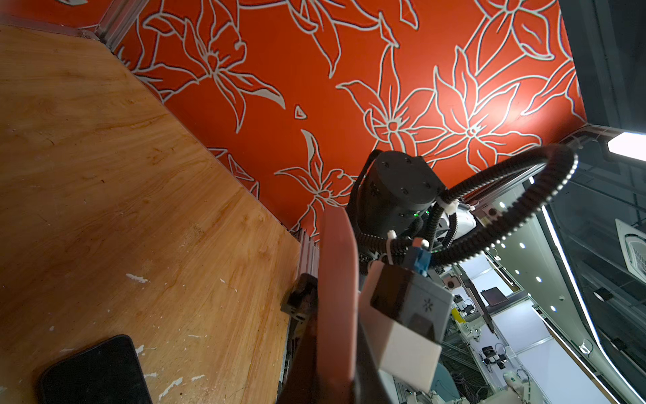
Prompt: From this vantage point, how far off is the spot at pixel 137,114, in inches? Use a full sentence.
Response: In camera coordinates, the spot at pixel 137,114 has a depth of 19.6 in.

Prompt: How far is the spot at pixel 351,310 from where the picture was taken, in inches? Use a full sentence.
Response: The camera sees the spot at pixel 351,310 at a depth of 2.5 in.

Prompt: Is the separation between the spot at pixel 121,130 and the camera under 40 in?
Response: Yes

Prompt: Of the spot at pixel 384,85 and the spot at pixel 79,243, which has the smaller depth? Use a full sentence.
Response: Between the spot at pixel 384,85 and the spot at pixel 79,243, the one more in the foreground is the spot at pixel 79,243.

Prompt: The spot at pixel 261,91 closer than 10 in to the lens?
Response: No

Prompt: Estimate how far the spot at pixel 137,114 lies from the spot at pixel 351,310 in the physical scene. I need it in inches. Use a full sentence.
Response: Measured in 3D, the distance from the spot at pixel 351,310 to the spot at pixel 137,114 is 25.1 in.

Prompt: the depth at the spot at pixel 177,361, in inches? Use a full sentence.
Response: The image puts the spot at pixel 177,361 at a depth of 12.3 in.

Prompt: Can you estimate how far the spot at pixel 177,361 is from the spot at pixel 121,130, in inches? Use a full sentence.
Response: Measured in 3D, the distance from the spot at pixel 121,130 to the spot at pixel 177,361 is 16.1 in.

